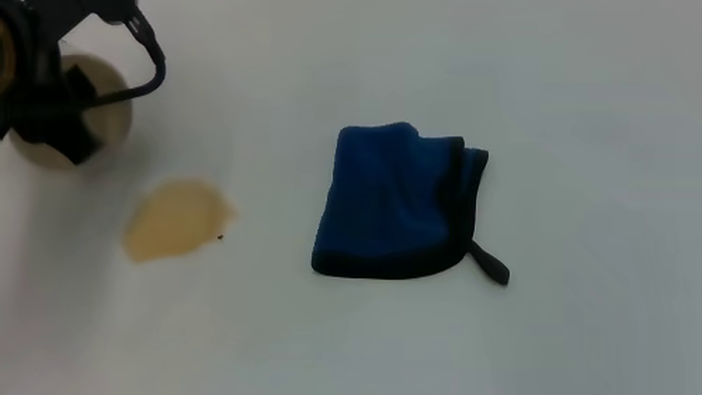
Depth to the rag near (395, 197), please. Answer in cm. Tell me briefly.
The rag near (395, 197) sits 59.0 cm from the camera.
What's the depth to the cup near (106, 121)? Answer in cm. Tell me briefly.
Along the camera's viewing axis, the cup near (106, 121) is 59.8 cm out.
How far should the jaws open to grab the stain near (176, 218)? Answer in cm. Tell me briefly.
The stain near (176, 218) is approximately 7.6 cm in width.
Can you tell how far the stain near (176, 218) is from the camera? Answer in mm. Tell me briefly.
The distance between the lens and the stain near (176, 218) is 602 mm.
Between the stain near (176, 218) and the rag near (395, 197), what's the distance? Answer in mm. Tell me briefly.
Between the stain near (176, 218) and the rag near (395, 197), the distance is 155 mm.
